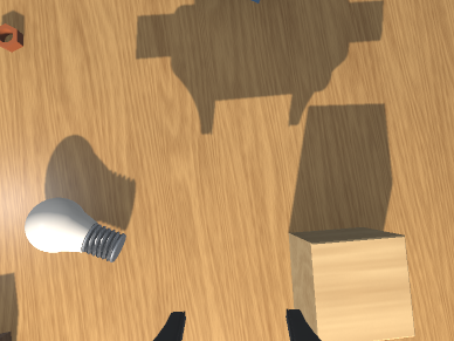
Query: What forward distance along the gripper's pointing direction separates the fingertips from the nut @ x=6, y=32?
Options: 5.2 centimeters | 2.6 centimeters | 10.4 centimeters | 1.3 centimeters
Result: 10.4 centimeters
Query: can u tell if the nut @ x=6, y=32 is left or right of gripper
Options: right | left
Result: left
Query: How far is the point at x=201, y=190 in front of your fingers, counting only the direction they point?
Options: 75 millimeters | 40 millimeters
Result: 75 millimeters
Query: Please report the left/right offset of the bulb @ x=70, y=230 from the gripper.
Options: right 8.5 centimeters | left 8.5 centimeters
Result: left 8.5 centimeters
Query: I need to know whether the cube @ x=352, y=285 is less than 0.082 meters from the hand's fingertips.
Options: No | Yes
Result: Yes
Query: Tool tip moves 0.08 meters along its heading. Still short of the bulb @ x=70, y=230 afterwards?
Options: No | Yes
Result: No
